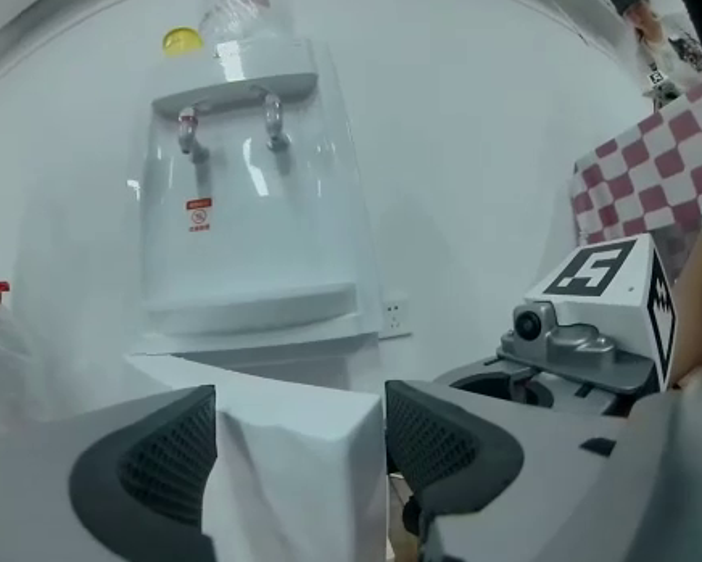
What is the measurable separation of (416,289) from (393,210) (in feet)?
0.644

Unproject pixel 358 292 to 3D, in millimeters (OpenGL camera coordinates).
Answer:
(8, -12, -258)

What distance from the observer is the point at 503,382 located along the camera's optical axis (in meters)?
0.136

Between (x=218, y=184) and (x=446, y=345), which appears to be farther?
(x=446, y=345)

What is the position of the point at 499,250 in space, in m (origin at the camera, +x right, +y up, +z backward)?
(0.409, 0.079, -0.635)

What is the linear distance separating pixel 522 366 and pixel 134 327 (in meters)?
0.349

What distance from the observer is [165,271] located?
235 millimetres

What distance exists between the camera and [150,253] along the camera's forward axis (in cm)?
22.5

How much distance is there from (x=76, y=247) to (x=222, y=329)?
26.68 inches

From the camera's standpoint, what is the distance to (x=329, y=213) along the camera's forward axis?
0.921 ft

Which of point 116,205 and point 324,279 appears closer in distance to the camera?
point 324,279

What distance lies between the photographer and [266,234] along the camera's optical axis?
0.270 meters

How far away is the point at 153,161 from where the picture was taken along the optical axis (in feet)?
0.754

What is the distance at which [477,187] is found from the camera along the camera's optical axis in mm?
639

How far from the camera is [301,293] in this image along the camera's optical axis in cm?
22.1

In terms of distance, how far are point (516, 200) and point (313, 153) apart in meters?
0.665

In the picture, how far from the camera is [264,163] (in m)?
0.277

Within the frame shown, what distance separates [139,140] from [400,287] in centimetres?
56.2

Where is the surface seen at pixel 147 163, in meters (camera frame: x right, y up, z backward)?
(-0.253, 0.151, -0.222)

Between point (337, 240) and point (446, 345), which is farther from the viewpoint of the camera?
point (446, 345)

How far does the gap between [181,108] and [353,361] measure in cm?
41.7
